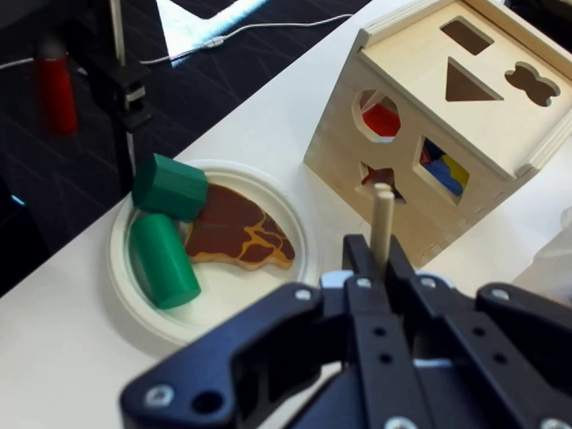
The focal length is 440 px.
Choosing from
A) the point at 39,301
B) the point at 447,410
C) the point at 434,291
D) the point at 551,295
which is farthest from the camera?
the point at 551,295

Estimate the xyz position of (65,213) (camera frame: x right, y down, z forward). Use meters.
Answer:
(-0.597, -0.004, 1.191)

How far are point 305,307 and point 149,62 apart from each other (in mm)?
1644

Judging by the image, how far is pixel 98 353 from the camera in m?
0.274

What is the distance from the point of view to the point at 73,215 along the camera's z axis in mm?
1193

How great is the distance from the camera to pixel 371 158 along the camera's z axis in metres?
0.348

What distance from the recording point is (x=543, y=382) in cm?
7.9

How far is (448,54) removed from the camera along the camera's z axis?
12.64 inches

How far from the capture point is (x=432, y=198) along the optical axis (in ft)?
1.054

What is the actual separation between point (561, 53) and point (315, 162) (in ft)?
0.694

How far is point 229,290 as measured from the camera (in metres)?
0.322

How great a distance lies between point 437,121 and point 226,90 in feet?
4.634

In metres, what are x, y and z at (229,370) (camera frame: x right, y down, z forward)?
(-0.012, 0.033, 0.092)

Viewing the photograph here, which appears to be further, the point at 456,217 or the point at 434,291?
the point at 456,217

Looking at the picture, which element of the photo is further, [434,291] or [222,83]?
[222,83]

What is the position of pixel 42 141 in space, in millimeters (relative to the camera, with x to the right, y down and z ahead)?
(-711, -213, 1281)

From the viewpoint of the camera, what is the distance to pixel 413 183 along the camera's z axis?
328 mm

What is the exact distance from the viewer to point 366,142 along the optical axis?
0.341 meters

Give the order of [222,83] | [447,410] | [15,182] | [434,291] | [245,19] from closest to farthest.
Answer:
[447,410] → [434,291] → [15,182] → [222,83] → [245,19]

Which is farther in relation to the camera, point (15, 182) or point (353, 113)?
point (15, 182)

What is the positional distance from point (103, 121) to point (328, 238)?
1200mm

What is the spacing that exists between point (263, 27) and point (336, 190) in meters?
1.661

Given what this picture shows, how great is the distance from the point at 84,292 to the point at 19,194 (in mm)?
1072
